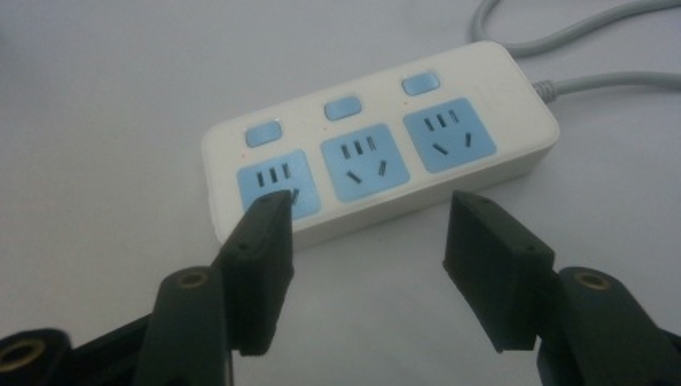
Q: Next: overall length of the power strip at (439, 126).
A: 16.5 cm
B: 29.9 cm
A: A: 16.5 cm
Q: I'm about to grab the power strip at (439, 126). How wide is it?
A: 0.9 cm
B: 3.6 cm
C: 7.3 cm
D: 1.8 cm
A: C: 7.3 cm
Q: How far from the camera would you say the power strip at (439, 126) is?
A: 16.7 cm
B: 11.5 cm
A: A: 16.7 cm
